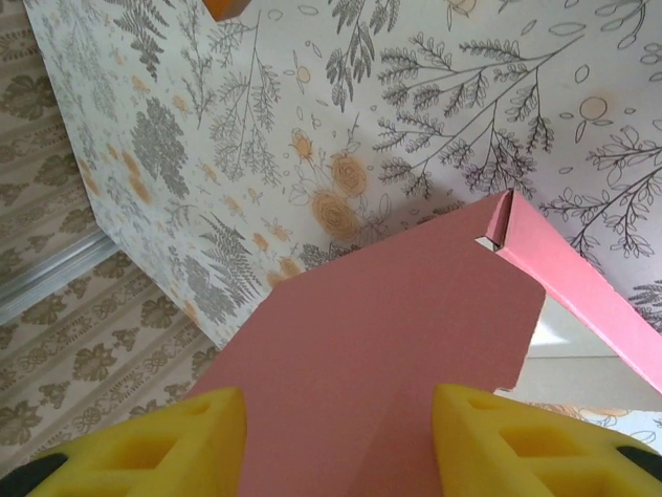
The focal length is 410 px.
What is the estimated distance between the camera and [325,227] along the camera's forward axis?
30.8 cm

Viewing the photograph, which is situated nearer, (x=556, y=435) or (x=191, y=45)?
(x=556, y=435)

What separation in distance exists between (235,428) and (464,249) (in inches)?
3.85

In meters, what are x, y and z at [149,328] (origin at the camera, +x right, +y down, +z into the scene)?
(-0.345, 0.152, 0.774)

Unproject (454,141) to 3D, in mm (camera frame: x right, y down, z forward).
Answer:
(60, -52, 199)

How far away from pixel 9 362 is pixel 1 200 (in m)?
0.286

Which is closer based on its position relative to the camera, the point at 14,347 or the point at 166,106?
the point at 166,106

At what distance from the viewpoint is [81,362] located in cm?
71.4

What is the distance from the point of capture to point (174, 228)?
51.3 cm

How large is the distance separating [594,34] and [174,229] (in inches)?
18.74

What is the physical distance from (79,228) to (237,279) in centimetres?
45.5

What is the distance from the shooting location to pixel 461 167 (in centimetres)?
20.5

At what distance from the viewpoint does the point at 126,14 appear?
0.310 metres

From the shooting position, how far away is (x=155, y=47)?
31.1 cm

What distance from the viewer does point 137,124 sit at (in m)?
0.407

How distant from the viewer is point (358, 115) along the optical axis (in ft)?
0.744

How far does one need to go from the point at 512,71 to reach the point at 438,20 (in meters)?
0.038

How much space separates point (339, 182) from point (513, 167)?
0.372ft

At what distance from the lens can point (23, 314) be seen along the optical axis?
2.370 ft

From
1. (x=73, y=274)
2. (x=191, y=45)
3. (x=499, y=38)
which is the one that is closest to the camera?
(x=499, y=38)

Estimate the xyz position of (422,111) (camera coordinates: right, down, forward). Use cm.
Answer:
(4.5, -6.7, 20.1)

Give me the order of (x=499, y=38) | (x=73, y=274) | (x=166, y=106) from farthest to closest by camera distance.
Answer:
(x=73, y=274) > (x=166, y=106) > (x=499, y=38)

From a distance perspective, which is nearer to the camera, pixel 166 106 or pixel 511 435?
pixel 511 435
